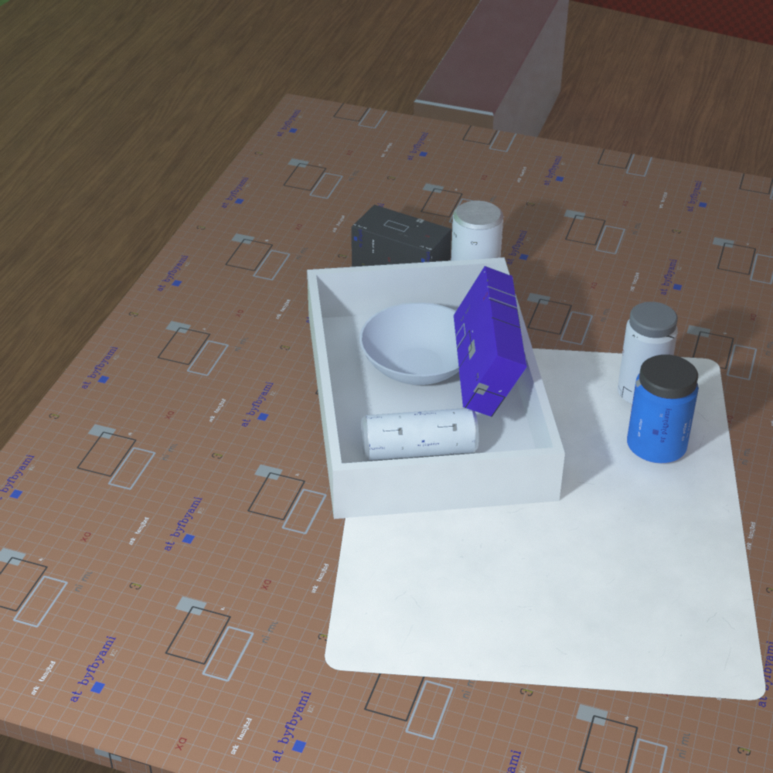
[request] Distance from the box near (x=488, y=342) to the spot at (x=526, y=386), in m? Tell me briefly.
[reply] approx 0.10 m
[request] Distance from camera to the spot at (x=432, y=501): does it exceed 0.8 m?
[reply] yes
[request] Nearer to camera: the spot at (x=261, y=274), or the can near (x=419, y=434)? Answer in a sentence.
[reply] The can near (x=419, y=434) is nearer the lens.
